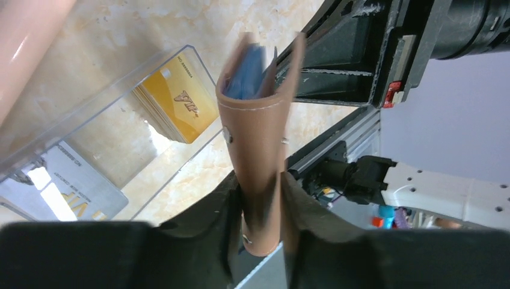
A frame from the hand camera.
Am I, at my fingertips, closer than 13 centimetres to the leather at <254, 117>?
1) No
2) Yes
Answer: 2
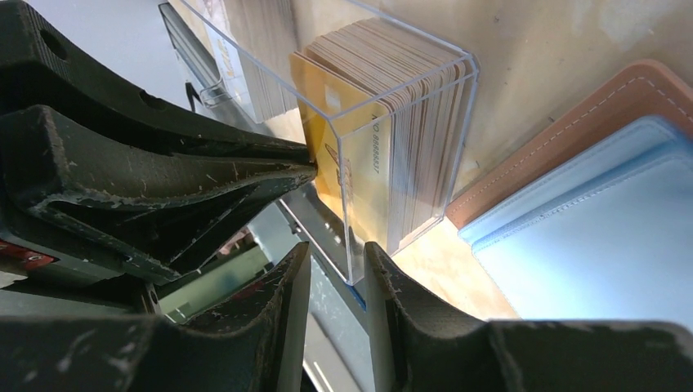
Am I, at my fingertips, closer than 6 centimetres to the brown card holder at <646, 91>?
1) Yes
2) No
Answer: 2
